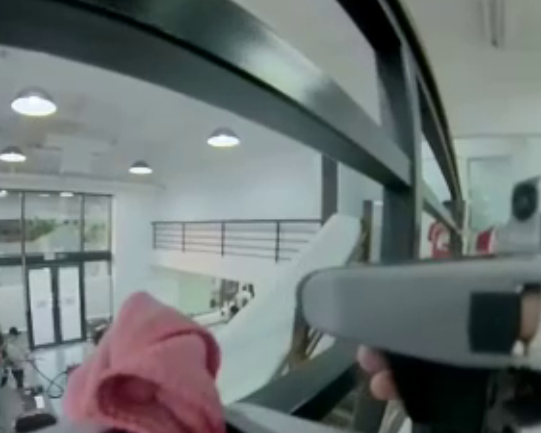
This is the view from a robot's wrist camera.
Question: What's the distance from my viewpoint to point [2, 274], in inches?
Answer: 183.4in

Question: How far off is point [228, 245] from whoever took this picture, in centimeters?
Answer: 629.0cm

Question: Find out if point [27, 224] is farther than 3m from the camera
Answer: yep

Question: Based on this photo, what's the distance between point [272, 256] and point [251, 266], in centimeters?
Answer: 50.3cm

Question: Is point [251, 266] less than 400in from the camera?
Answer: yep

